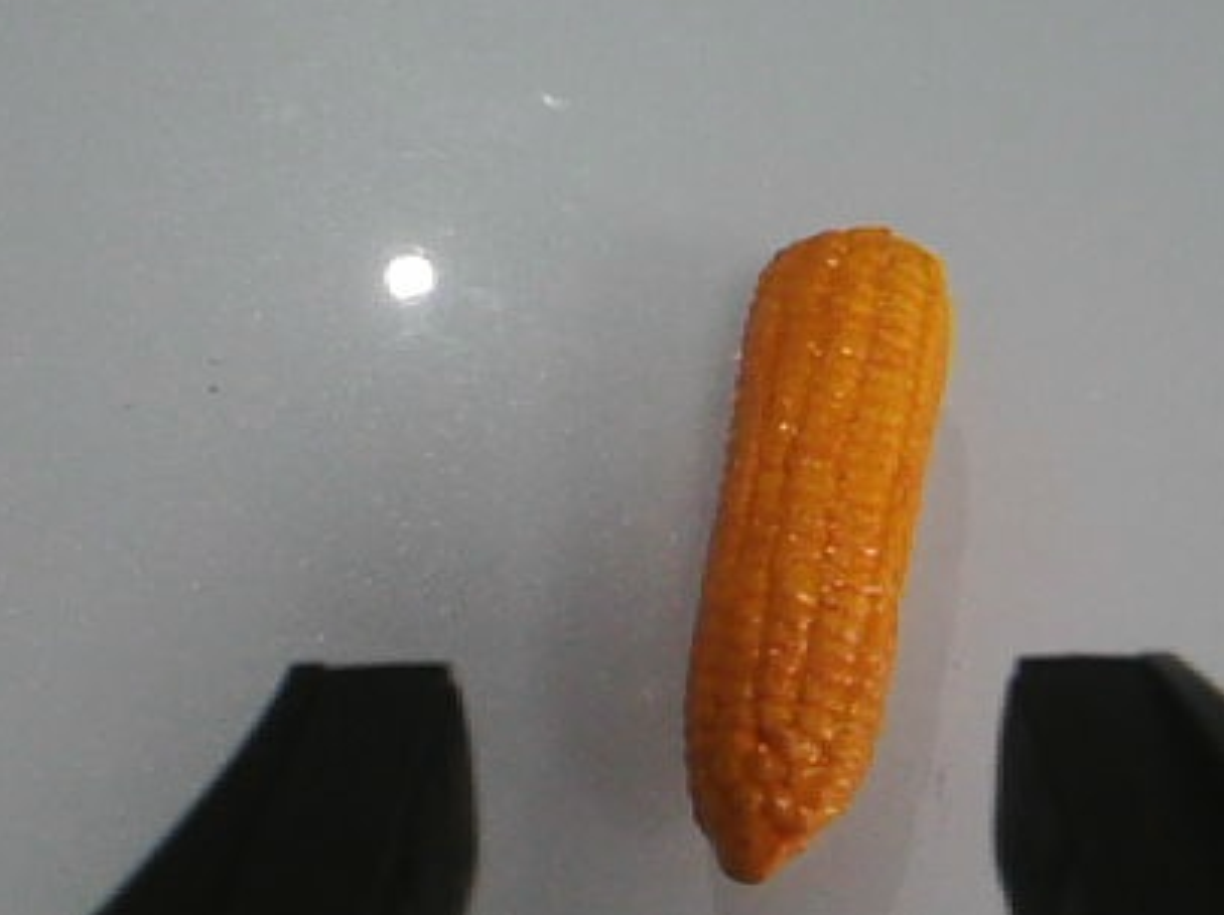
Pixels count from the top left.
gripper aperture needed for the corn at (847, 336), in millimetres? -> 38 millimetres
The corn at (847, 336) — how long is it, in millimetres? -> 134 millimetres
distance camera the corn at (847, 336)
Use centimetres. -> 30 centimetres
